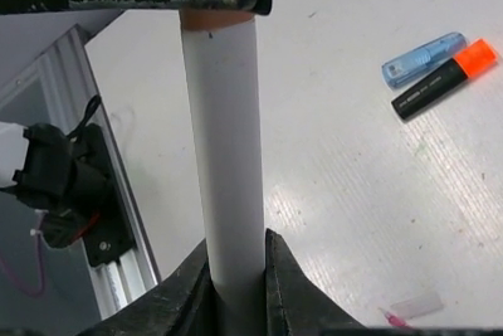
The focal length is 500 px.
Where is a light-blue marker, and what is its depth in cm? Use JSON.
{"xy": [425, 58], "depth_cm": 49.9}
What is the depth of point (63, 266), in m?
0.66
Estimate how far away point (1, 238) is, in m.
0.73
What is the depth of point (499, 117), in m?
0.46
